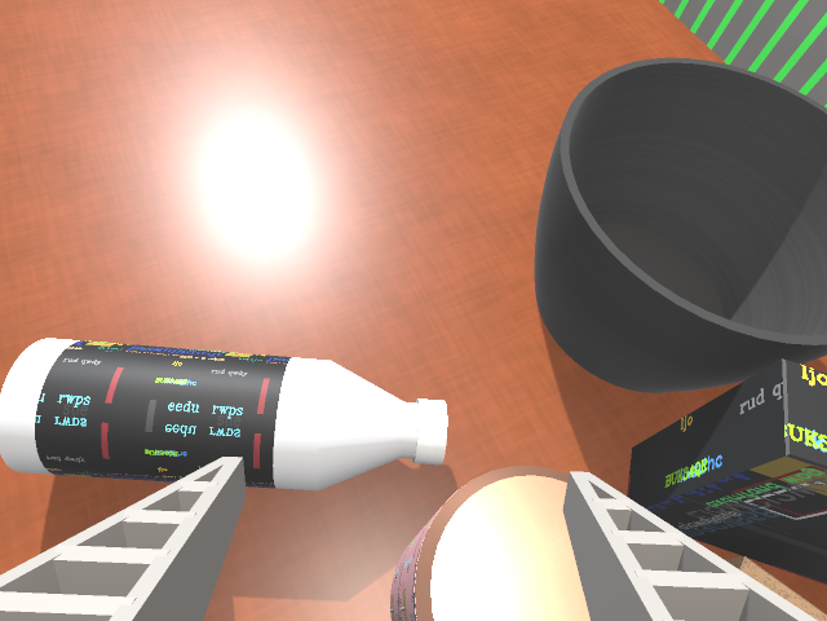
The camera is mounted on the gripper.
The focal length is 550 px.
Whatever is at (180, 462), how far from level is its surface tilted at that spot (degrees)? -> 59
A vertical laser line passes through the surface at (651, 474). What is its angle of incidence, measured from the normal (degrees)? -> 90
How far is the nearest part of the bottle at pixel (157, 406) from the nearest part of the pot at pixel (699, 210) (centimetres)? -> 7.8
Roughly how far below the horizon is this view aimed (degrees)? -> 60
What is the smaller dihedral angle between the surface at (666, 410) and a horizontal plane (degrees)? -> 0
